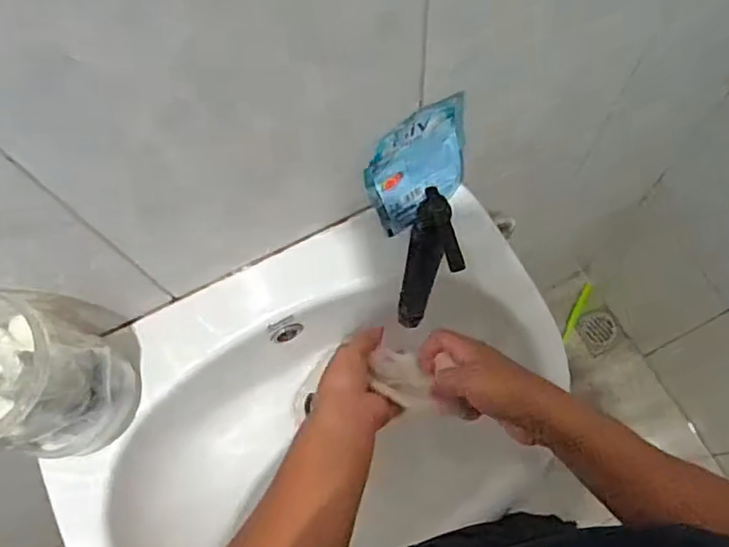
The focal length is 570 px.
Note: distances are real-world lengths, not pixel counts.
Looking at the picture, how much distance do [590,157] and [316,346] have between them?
0.720 metres

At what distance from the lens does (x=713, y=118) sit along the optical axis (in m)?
0.832

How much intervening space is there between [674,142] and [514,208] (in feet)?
1.307

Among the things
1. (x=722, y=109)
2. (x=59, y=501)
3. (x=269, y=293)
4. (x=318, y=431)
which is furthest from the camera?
(x=722, y=109)

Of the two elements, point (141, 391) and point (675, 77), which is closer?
point (141, 391)

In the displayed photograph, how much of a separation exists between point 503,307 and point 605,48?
0.632m

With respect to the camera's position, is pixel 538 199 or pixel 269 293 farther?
pixel 538 199

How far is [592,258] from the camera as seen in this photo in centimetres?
119.2

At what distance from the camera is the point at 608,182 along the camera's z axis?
107.7 cm

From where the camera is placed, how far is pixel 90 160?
338 mm

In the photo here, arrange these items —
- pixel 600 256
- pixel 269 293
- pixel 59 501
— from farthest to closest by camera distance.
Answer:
1. pixel 600 256
2. pixel 269 293
3. pixel 59 501

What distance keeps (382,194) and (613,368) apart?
1.022 meters

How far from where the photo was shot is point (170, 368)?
52.1 centimetres

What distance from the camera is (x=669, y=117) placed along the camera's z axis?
906 mm

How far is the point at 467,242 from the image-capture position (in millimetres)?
553

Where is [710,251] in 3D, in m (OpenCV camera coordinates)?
(0.592, -0.037, 0.947)

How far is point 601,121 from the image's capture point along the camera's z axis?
101.6 centimetres

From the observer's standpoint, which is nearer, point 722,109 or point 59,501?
point 59,501

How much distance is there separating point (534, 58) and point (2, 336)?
0.978m

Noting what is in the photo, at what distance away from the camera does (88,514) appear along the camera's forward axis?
18.89 inches

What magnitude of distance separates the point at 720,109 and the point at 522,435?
2.203 feet

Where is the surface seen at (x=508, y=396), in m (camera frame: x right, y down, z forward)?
(0.105, 0.090, 0.413)

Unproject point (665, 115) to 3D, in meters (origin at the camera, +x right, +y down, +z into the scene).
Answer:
(0.495, -0.260, 0.912)
